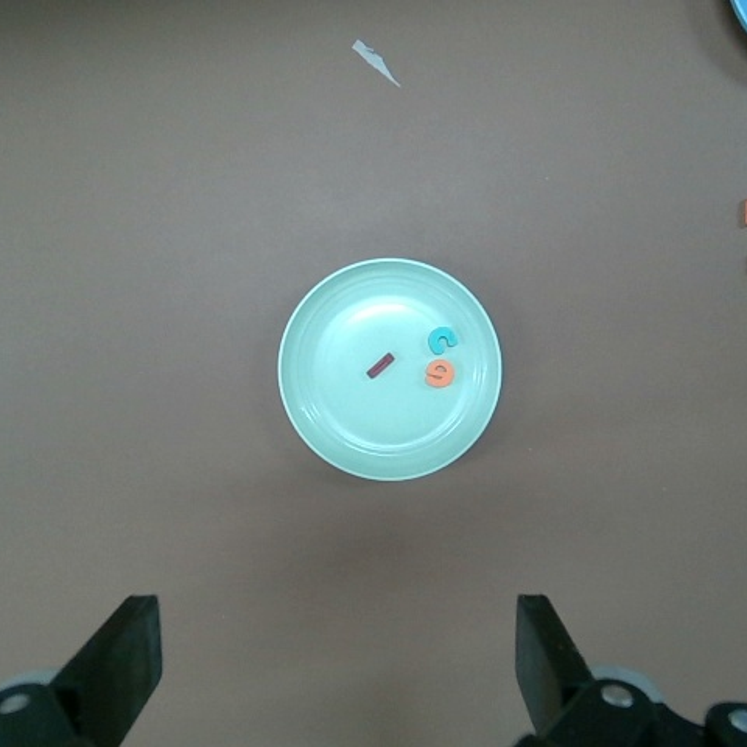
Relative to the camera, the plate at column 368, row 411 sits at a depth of 0.55 m.
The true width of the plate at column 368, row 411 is 0.20 m.
